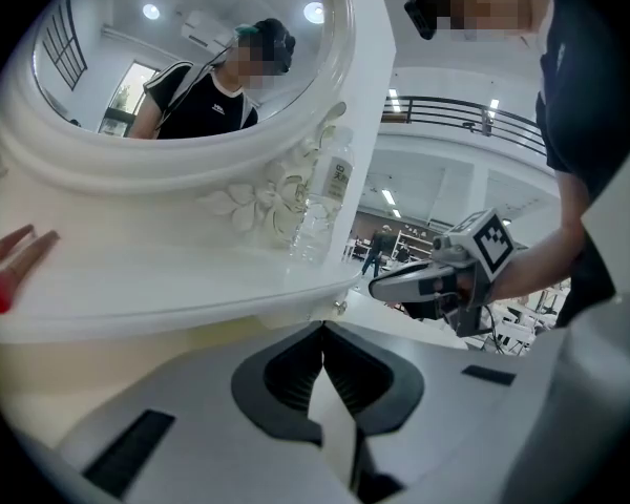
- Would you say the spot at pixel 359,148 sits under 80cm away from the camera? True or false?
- true
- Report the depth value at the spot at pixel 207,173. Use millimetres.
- About 139mm from the camera.
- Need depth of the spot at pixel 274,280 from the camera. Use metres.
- Roughly 0.155m from the viewpoint.
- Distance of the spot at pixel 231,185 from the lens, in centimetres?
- Approximately 17.8cm.
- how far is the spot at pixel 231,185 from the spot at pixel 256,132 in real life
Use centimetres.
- Looks like 7.3cm.
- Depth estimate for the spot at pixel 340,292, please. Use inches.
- The depth is 7.9in.
